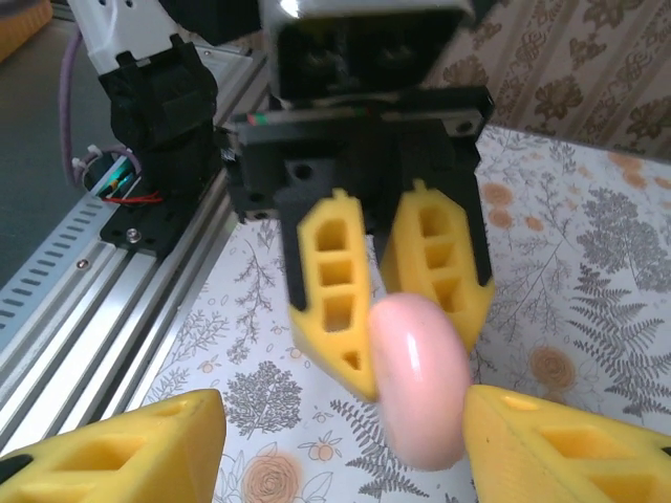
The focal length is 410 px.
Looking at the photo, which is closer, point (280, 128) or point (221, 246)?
point (280, 128)

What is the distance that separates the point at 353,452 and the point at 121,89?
1.108 feet

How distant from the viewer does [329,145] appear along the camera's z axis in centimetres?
13.8

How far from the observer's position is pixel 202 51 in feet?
2.078

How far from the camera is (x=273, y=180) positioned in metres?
0.145

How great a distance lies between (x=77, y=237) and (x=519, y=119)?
0.632 m

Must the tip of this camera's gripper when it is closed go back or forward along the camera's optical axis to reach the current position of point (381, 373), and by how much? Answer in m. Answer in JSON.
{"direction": "forward", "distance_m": 0.021}

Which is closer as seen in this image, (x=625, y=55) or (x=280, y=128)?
(x=280, y=128)

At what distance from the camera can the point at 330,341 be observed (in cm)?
12.2

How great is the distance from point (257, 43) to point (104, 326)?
0.501 metres

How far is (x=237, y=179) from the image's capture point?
156mm

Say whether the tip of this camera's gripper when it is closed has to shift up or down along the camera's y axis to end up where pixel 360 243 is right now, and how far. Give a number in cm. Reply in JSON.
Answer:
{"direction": "up", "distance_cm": 3.8}

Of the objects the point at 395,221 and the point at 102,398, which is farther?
the point at 102,398

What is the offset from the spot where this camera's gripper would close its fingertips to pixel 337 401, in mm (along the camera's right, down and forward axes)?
(-2, 83, 229)

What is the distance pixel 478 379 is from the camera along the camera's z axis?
344 mm

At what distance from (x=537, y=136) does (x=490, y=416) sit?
0.588 metres

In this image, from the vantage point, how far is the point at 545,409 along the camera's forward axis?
7.7 centimetres

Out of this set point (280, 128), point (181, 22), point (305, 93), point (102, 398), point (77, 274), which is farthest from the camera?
point (77, 274)

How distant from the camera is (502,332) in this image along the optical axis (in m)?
0.374

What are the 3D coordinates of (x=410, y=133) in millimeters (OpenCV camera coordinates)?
(24, -40, 138)

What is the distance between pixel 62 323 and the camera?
34.3cm

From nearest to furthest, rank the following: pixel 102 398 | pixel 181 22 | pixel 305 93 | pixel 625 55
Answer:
pixel 305 93 → pixel 181 22 → pixel 102 398 → pixel 625 55

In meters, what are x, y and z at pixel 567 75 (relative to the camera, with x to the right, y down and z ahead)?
(0.331, -0.253, 0.585)

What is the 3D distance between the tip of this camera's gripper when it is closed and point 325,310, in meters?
0.037

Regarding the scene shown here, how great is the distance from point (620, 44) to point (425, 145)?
1.915 ft

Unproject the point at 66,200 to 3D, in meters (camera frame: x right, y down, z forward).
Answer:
(-0.286, -0.053, 0.426)

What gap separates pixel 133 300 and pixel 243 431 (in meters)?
0.158
